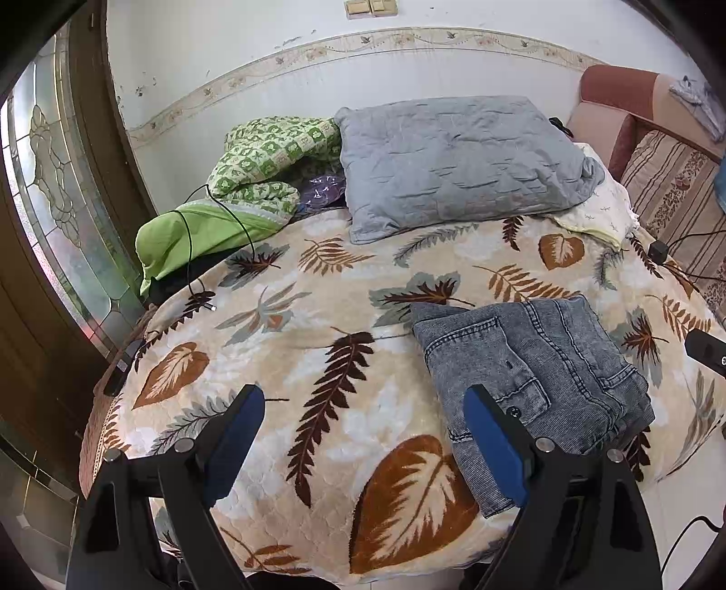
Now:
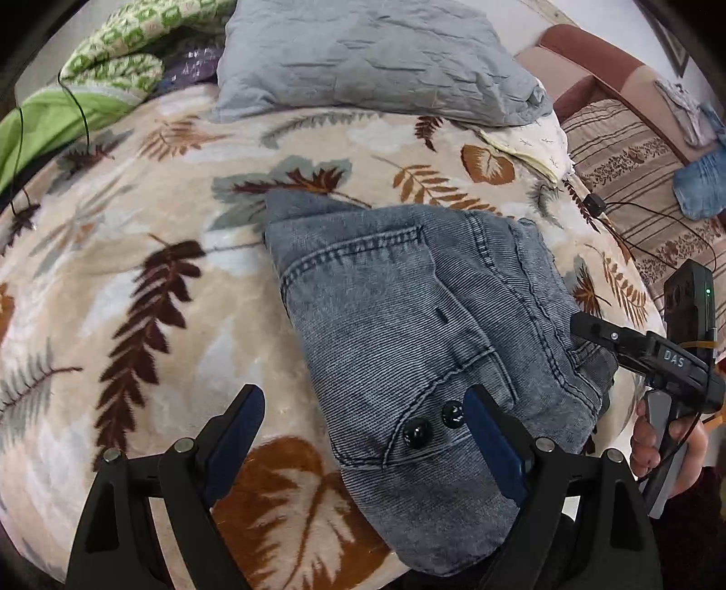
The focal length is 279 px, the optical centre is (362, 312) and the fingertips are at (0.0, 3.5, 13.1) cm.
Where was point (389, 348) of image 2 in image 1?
[479, 381]
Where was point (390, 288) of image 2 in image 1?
[481, 353]
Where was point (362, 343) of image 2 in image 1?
[465, 378]
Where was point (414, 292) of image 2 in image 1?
[495, 354]
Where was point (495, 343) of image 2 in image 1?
[538, 375]
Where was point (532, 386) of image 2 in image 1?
[562, 398]
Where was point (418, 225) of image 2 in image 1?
[495, 316]
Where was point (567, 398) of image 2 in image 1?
[590, 405]
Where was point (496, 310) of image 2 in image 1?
[540, 358]
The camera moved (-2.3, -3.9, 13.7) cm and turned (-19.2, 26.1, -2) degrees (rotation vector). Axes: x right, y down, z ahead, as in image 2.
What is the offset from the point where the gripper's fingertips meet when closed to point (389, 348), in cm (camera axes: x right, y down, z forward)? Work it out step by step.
Same point in image 1: (479, 381)
Lens distortion: too large to triangulate
Depth ≈ 13.4 cm
Right of the camera = (x − centre x) × depth / focal length = (389 − 362) × 13.4 / 279 = 1.3 cm
Down from the camera = (y − centre y) × depth / focal length = (348 − 312) × 13.4 / 279 = 1.7 cm
Offset = (right, down, depth) − fingertips = (1.3, 1.7, 13.4) − (0.0, 3.5, 13.1) = (1.3, -1.8, 0.3) cm
Is that point where the fingertips would close? maybe
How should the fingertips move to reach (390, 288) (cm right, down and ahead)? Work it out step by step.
Same point in image 1: (481, 353)
Lens distortion: too large to triangulate
Depth ≈ 15.1 cm
Right of the camera = (x − centre x) × depth / focal length = (390 − 362) × 15.1 / 279 = 1.5 cm
Down from the camera = (y − centre y) × depth / focal length = (288 − 312) × 15.1 / 279 = -1.3 cm
Offset = (right, down, depth) − fingertips = (1.5, -1.3, 15.1) − (0.0, 3.5, 13.1) = (1.5, -4.8, 2.0) cm
Is that point where the fingertips would close? no
